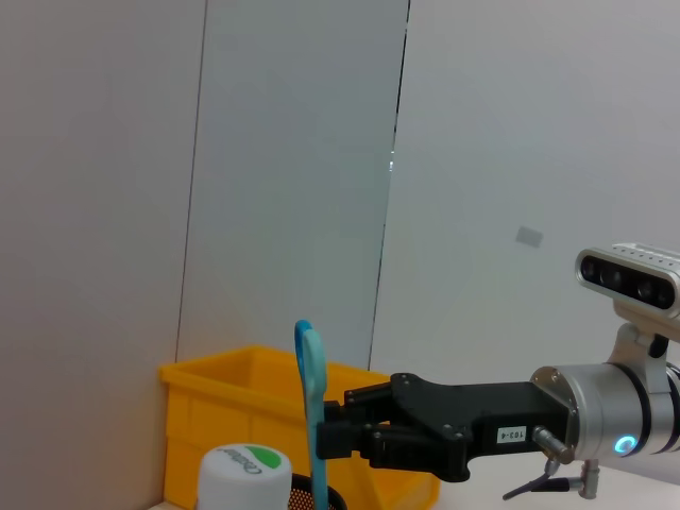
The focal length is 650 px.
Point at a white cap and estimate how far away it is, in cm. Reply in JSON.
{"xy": [244, 477], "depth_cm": 21.0}
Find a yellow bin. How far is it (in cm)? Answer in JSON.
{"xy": [239, 395], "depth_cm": 50.9}
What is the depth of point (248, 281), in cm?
64.1
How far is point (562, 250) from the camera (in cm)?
80.6
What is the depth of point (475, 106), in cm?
84.4
